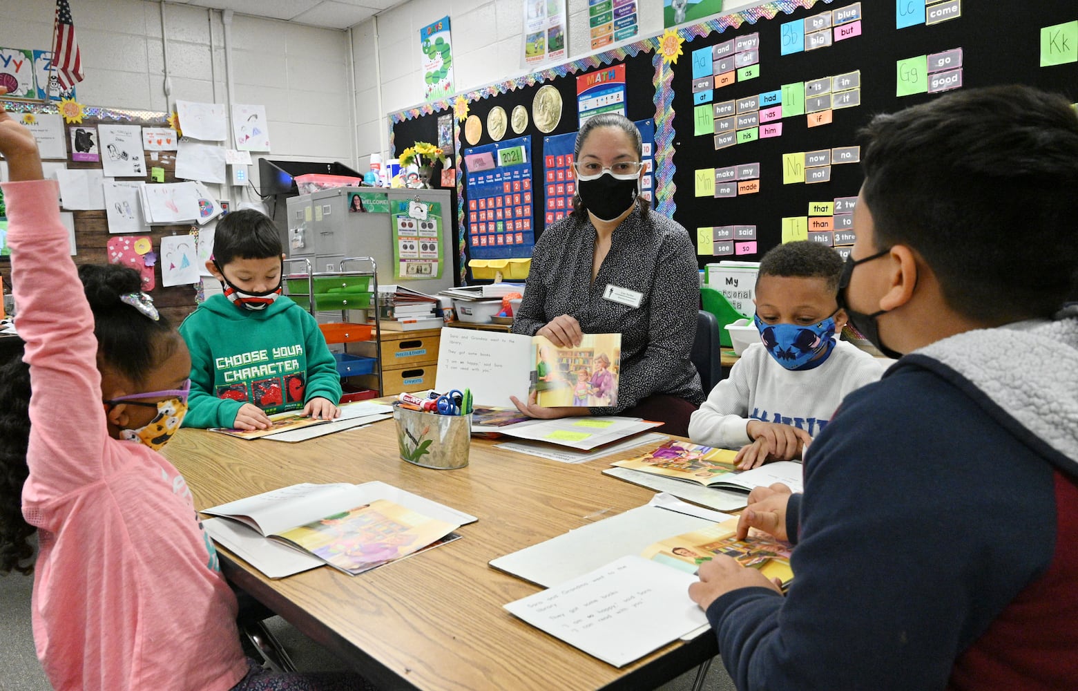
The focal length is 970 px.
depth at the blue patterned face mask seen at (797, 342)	65.1 in
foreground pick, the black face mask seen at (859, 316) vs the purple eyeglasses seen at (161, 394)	the black face mask
